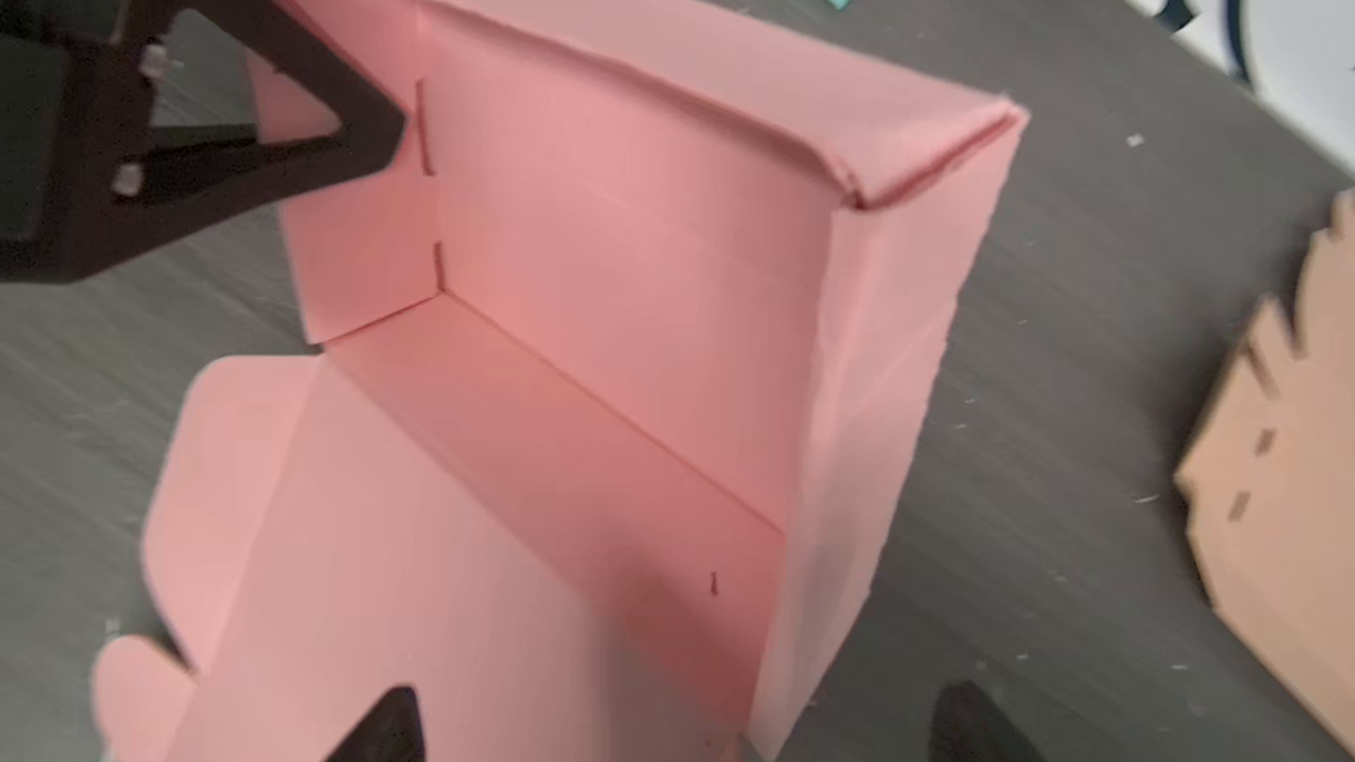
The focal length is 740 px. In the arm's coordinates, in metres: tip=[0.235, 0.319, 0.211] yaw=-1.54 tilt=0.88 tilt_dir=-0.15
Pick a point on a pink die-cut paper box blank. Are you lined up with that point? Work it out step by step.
Pink die-cut paper box blank: at (551, 506)
Where the gripper would land, going straight down: (614, 688)
Error right in the picture ≈ -0.013 m
Error up in the picture ≈ 0.034 m
Picture right, in the arm's axes = (cos(yaw), sin(yaw)) = (cos(-1.54), sin(-1.54)) = (0.031, -1.000)
Picture up, in the arm's axes = (-sin(yaw), cos(yaw)) = (1.000, 0.031)
Move = error right * picture right + error up * picture up = -0.013 * (0.031, -1.000) + 0.034 * (1.000, 0.031) = (0.034, 0.014) m
Goal = tip + move = (0.235, 0.319) + (0.034, 0.014) = (0.269, 0.333) m
Length of the move = sqrt(0.034^2 + 0.014^2) = 0.037 m
Lined up (within 0.02 m)? 0.037 >= 0.02, so no
